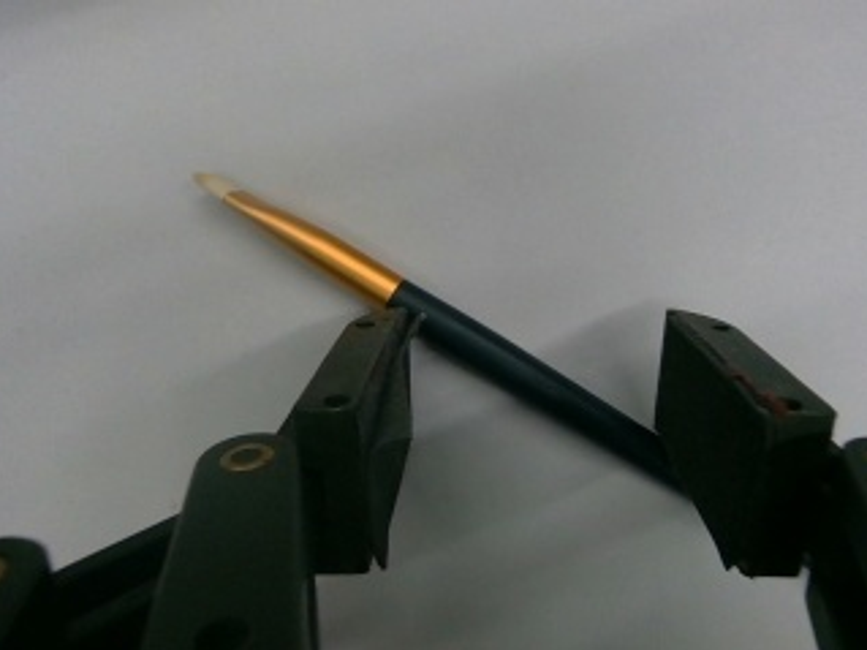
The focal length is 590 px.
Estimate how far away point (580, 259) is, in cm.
11.3
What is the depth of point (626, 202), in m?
0.115
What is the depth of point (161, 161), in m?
0.113
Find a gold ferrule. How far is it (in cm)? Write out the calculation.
Location: (319, 246)
Edge pixels: (237, 191), (392, 292)
Apparent size = √((392 − 237)² + (292 − 191)²) = 185 px
Physical size ≈ 3.5 cm
Depth = focal length × physical size ÷ apparent size = 590 × 3.5 ÷ 185 = 11.2 cm
